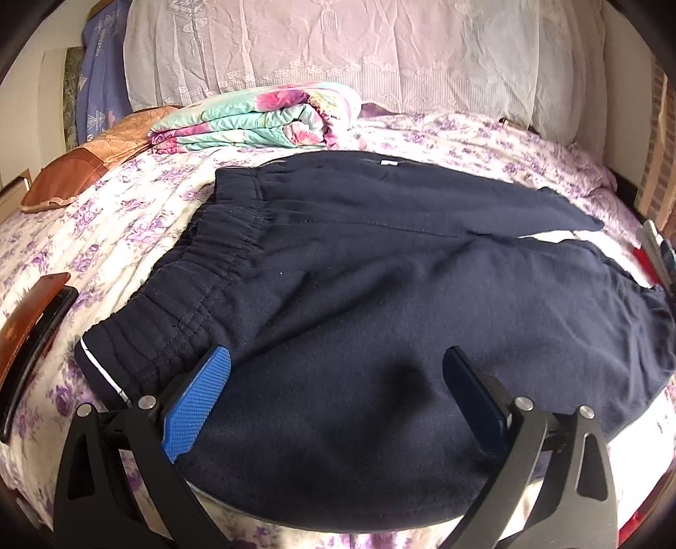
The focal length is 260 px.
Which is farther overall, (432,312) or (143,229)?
(143,229)

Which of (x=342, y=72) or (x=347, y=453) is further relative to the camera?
(x=342, y=72)

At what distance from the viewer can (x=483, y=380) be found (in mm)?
77

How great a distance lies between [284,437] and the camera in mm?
93

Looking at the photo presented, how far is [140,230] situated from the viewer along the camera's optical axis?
0.198 meters

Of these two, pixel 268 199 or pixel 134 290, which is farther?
pixel 268 199

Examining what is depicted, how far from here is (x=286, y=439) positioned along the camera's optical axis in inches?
3.64

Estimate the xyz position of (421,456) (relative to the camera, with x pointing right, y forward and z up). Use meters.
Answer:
(0.037, 0.088, -0.078)

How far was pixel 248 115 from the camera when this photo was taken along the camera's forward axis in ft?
1.332

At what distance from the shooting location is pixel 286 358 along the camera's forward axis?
0.116 metres

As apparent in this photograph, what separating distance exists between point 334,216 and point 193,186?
0.211 meters

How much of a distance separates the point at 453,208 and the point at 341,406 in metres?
0.216

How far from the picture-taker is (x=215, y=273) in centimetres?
14.0

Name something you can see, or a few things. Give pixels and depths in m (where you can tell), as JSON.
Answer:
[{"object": "elastic waistband", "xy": [203, 254], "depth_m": 0.147}, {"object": "folded floral quilt", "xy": [262, 118], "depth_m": 0.405}, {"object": "brown cushion", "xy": [85, 169]}]

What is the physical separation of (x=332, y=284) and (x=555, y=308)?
0.176 m

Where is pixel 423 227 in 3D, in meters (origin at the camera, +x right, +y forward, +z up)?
(0.070, 0.197, 0.040)

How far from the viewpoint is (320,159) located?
0.998ft

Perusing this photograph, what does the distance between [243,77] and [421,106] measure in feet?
1.963
